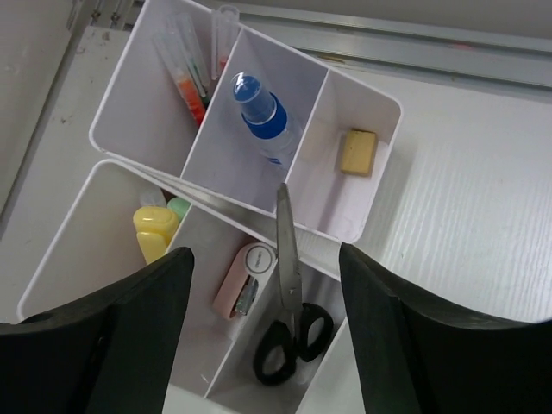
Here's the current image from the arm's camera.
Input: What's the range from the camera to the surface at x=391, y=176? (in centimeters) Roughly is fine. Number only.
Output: 27
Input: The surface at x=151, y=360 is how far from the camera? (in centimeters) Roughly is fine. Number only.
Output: 10
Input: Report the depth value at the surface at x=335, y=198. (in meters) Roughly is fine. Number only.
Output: 0.27
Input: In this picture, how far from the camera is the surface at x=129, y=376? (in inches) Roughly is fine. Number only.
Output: 3
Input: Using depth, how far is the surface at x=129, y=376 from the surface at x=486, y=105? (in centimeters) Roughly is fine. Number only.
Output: 29
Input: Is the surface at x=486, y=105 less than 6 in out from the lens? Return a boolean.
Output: false
